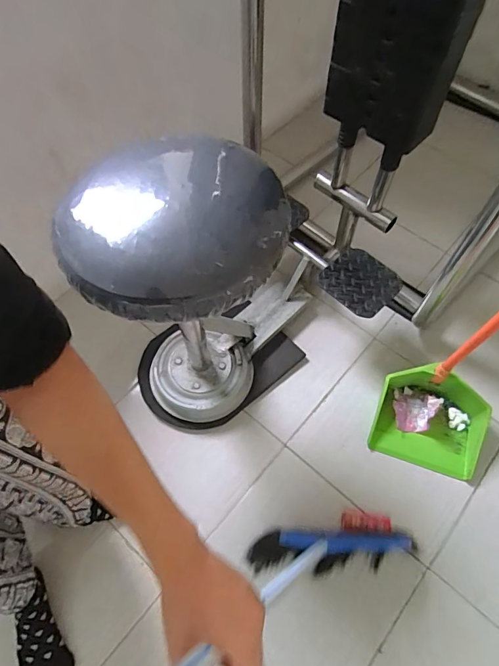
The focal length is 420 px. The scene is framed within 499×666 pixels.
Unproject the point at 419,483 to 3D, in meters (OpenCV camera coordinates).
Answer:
(0.393, 0.346, 0.961)

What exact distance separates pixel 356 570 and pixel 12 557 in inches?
27.07

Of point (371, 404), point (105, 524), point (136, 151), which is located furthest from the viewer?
point (371, 404)

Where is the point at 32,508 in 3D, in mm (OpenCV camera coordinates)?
(-396, 319, 759)

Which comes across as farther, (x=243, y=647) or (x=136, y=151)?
(x=136, y=151)

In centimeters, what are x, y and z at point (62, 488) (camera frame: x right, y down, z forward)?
(-34.4, 28.5, 76.3)

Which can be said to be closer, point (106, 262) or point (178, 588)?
point (178, 588)

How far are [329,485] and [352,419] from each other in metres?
0.171

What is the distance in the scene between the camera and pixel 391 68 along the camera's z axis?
0.725 meters

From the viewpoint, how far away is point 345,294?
0.976 m

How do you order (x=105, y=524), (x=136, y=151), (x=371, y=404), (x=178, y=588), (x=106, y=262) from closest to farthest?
(x=178, y=588) → (x=106, y=262) → (x=136, y=151) → (x=105, y=524) → (x=371, y=404)

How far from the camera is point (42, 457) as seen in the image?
25.54 inches

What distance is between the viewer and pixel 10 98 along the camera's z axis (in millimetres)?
885

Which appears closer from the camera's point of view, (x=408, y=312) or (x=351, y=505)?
(x=351, y=505)

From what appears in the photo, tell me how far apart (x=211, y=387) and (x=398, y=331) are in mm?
533

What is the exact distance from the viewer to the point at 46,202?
1019 millimetres

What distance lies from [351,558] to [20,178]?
3.752ft

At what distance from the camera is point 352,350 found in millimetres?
1123

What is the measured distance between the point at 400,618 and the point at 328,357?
1.933ft

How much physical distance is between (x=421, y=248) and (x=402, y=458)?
635 millimetres

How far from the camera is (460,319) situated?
3.775 feet

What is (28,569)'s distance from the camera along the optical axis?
0.806m

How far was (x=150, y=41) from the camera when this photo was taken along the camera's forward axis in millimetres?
1078
